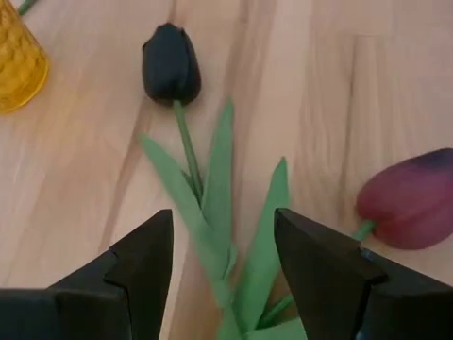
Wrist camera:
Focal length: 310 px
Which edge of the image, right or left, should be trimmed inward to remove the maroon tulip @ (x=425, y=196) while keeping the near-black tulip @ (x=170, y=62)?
right

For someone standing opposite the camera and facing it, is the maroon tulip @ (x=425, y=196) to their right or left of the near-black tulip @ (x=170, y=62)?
left

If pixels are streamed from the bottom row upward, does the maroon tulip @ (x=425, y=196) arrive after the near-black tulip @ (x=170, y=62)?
no

